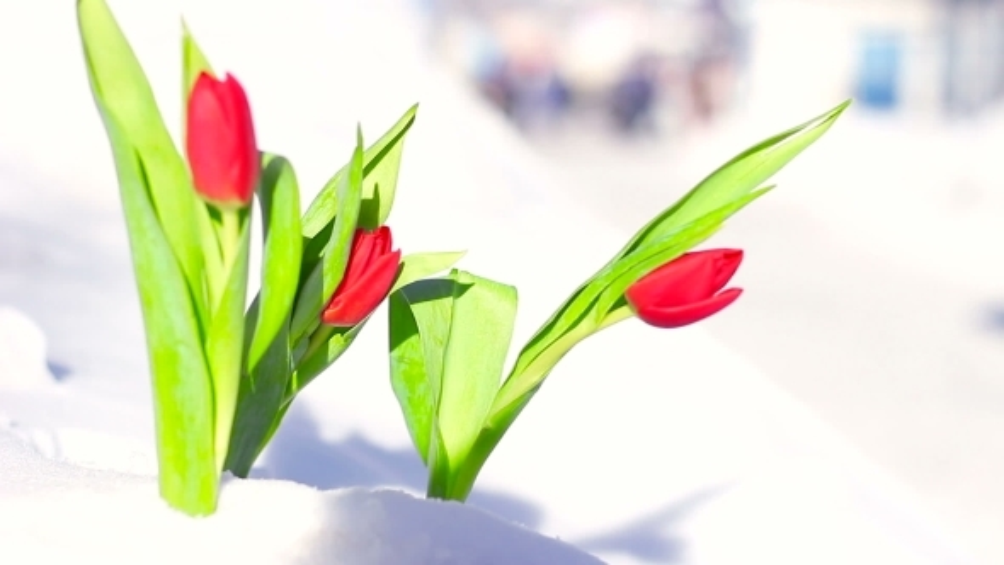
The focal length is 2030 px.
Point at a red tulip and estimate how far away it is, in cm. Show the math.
Pixel: (222, 142)
Opposite edges: (211, 75), (230, 206)
Size in pixels = √((230 − 211)² + (206 − 75)²) = 132 px
Physical size ≈ 4.7 cm
Depth = focal length × physical size ÷ size in pixels = 2030 × 4.7 ÷ 132 = 72.3 cm
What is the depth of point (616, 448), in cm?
119.4
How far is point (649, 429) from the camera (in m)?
1.23
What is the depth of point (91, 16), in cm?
73.4
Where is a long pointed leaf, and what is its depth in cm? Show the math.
Pixel: (167, 344)
Opposite edges: (99, 102), (201, 514)
Size in pixels = √((201 − 99)² + (514 − 102)²) = 424 px
Physical size ≈ 15.8 cm
Depth = focal length × physical size ÷ size in pixels = 2030 × 15.8 ÷ 424 = 75.6 cm
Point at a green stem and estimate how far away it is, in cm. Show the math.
Pixel: (513, 409)
Opposite edges: (436, 497), (625, 307)
Size in pixels = √((625 − 436)² + (497 − 307)²) = 268 px
Physical size ≈ 11.1 cm
Depth = focal length × physical size ÷ size in pixels = 2030 × 11.1 ÷ 268 = 84.1 cm
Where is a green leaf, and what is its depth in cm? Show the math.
Pixel: (630, 269)
Opposite edges: (450, 494), (848, 102)
Size in pixels = √((848 − 450)² + (494 − 102)²) = 559 px
Physical size ≈ 22.2 cm
Depth = focal length × physical size ÷ size in pixels = 2030 × 22.2 ÷ 559 = 80.6 cm
